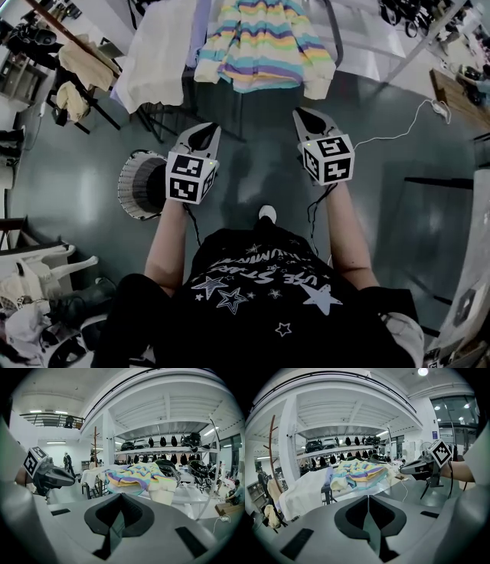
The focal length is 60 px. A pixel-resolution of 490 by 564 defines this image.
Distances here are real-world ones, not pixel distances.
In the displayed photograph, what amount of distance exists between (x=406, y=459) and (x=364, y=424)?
3874 millimetres

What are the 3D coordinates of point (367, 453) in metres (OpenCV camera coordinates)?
(0.007, -0.388, 1.766)

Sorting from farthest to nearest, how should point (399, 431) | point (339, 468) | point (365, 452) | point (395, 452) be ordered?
1. point (395, 452)
2. point (399, 431)
3. point (365, 452)
4. point (339, 468)

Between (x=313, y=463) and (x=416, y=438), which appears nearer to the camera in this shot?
(x=313, y=463)

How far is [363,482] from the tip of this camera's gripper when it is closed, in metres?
0.20

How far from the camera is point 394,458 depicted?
5307 millimetres

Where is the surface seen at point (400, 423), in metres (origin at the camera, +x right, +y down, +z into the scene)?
(1.999, -2.556, 2.711)

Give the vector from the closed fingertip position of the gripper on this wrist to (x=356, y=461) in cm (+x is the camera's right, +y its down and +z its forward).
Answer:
(-13.4, -11.6, 57.7)

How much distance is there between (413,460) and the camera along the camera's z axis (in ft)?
10.51

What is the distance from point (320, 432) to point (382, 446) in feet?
4.40

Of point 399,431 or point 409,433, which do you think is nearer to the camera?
point 409,433

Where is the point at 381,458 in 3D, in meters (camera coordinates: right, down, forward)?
(0.365, -0.206, 1.400)

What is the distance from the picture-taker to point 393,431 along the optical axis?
4.13m

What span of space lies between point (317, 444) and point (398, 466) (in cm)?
465.2

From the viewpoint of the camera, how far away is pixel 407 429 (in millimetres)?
3299

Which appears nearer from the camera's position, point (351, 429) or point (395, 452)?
point (351, 429)

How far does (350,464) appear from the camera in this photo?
2.006 feet

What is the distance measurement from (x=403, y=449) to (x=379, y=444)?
11.581ft

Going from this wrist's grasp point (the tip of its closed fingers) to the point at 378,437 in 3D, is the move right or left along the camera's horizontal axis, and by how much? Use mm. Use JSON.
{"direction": "right", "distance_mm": 218}

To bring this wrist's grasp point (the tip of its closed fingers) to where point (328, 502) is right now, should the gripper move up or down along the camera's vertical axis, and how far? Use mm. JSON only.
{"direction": "down", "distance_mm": 156}

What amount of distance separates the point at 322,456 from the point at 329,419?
1.79 meters

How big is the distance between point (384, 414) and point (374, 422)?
79.6 centimetres

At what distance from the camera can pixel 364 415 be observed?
6.529 ft

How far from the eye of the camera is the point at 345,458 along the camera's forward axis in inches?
46.42

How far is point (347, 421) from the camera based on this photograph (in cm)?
217.9

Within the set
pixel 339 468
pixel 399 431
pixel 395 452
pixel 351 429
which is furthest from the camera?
pixel 395 452

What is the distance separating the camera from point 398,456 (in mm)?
4936
